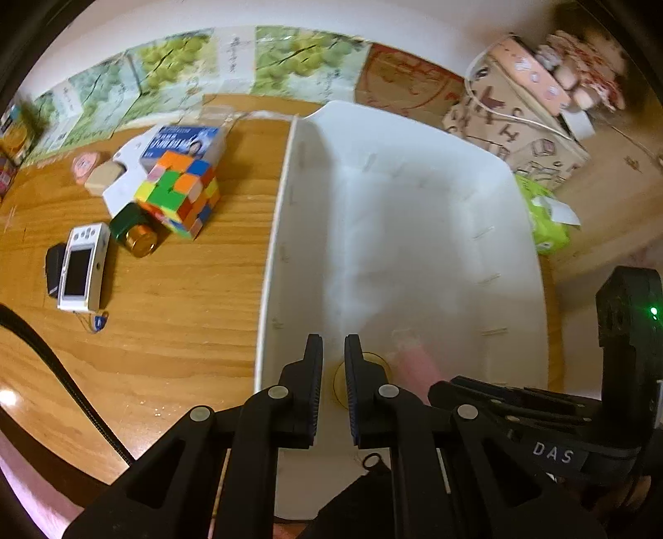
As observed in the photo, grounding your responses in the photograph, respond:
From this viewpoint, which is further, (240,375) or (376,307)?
(376,307)

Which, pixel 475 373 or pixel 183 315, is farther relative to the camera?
pixel 475 373

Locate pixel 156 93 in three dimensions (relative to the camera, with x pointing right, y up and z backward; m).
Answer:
(-0.286, 0.299, -0.256)

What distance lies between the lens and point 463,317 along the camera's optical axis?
0.252 meters

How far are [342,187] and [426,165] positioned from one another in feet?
0.335

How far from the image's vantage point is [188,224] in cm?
19.2

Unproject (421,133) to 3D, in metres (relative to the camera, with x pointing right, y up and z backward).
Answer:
(0.089, 0.145, -0.215)

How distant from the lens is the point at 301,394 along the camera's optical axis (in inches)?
3.12

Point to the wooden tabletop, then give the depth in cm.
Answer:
(166, 331), 18.9 cm

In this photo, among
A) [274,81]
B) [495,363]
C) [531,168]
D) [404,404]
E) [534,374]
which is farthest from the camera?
[274,81]

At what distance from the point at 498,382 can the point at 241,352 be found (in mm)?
261

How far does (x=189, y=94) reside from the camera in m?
0.266

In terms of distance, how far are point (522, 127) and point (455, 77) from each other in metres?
0.148

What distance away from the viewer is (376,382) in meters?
0.085

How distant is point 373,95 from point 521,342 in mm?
396

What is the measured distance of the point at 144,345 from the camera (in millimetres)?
180

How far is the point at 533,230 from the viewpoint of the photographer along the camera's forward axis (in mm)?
251

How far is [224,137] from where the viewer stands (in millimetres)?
230
